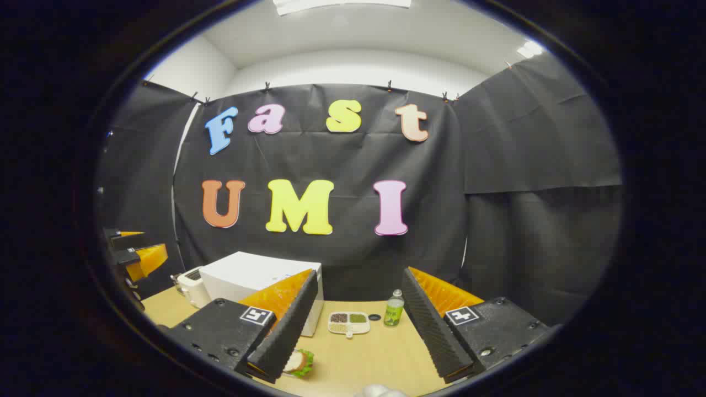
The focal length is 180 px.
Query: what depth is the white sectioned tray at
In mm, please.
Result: 531 mm.
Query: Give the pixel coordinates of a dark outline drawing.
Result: Can't see any dark outline drawing.
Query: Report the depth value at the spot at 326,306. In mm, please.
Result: 667 mm.
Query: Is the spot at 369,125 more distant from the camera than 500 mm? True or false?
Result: True.
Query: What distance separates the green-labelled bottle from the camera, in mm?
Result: 490 mm.
